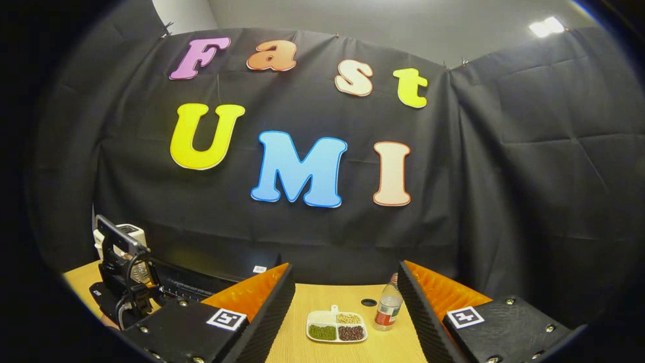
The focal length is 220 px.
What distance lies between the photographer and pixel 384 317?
1.328ft

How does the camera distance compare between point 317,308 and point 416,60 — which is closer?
point 317,308

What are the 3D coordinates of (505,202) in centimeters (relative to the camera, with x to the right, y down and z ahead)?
(72.3, 10.2, 59.8)

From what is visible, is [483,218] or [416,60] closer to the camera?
[483,218]

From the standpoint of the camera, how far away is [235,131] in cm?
74.2

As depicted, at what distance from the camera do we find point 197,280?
36.6cm

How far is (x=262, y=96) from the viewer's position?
764 millimetres

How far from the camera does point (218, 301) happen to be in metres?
0.086

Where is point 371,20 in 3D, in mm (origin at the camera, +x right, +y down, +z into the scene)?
(268, -1138, 913)

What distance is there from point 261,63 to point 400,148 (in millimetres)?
743

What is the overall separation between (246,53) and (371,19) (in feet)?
2.667

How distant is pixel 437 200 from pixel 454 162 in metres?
0.227

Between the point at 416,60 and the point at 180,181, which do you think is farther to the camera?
the point at 416,60

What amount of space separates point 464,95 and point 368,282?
3.691 feet

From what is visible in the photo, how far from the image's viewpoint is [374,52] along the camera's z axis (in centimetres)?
85.5

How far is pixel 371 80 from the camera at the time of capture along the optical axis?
0.829 meters

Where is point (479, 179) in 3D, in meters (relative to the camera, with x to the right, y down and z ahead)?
(0.664, -0.005, 0.711)

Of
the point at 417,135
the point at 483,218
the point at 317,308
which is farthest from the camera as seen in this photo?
the point at 417,135

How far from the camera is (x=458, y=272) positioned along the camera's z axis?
2.345ft

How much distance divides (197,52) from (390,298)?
1349mm

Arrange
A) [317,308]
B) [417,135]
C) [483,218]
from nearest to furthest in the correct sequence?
[317,308] → [483,218] → [417,135]

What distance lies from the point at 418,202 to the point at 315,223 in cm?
42.7

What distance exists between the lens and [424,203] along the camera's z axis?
0.798 m
